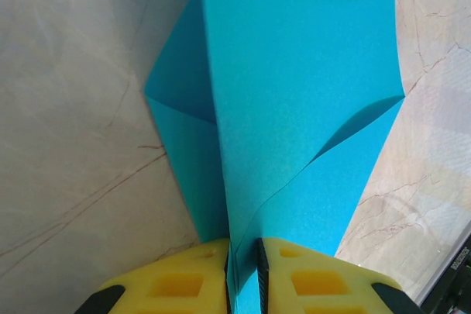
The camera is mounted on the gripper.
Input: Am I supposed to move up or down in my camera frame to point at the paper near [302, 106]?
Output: Up.
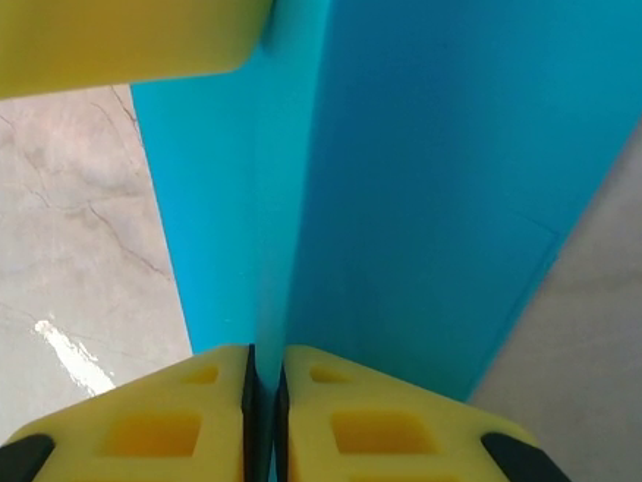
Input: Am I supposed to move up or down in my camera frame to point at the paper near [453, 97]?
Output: Up.
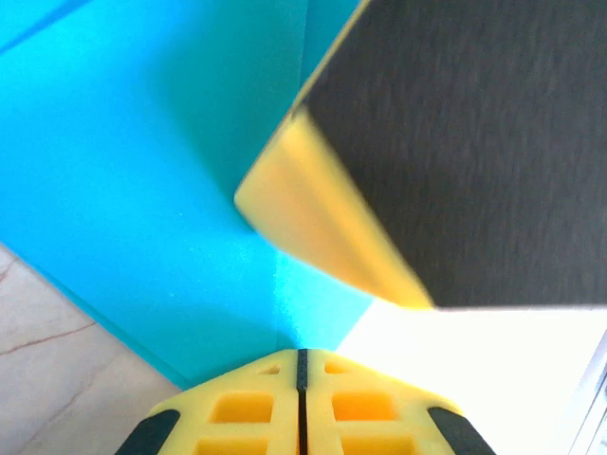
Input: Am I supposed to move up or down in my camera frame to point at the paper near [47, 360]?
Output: Up.
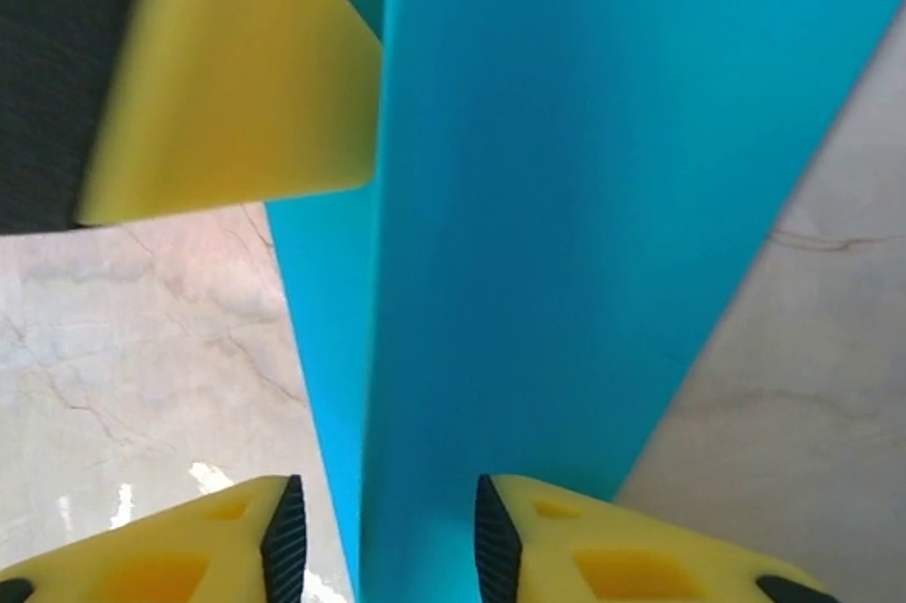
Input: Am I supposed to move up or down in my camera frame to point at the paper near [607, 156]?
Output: Up.
